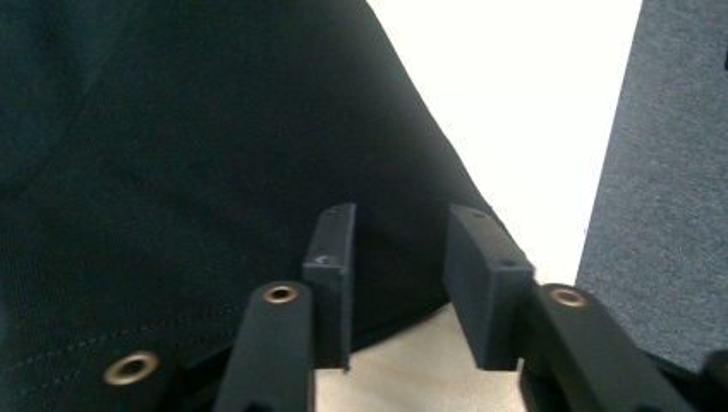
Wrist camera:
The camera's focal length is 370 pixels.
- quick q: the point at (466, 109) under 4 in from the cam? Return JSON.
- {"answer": false}
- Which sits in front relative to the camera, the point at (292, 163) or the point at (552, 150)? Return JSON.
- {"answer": "point at (292, 163)"}
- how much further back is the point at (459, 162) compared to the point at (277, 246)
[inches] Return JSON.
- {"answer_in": 0.8}
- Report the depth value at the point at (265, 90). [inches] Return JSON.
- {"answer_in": 4.5}
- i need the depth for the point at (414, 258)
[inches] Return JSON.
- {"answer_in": 3.9}
